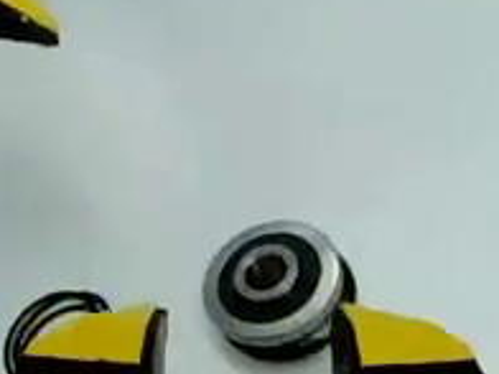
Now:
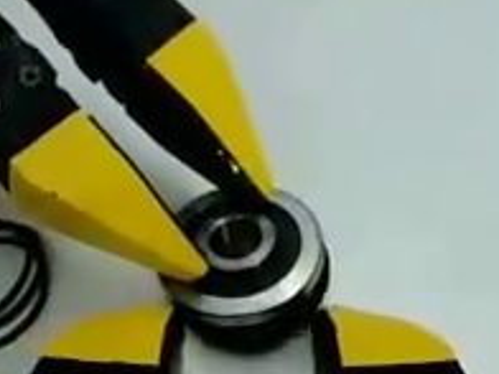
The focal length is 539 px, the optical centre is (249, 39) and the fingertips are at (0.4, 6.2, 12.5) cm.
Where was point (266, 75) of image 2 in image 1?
[272, 101]
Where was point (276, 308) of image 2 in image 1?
[302, 327]
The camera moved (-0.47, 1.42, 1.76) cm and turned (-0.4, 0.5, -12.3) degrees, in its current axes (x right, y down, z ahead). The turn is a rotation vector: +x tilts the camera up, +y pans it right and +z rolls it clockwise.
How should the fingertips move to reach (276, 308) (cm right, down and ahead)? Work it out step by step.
Match in image 1: (302, 327)
Lens distortion: too large to triangulate
Estimated depth ~ 11.3 cm
Right of the camera ~ 0.6 cm
Down from the camera ~ 6.2 cm
From the fingertips = (right, down, depth) - fingertips = (0.6, 6.2, 11.3) - (0.4, 6.2, 12.5) = (0.2, 0.0, -1.2) cm
Would closing now pinch that exact spot? yes
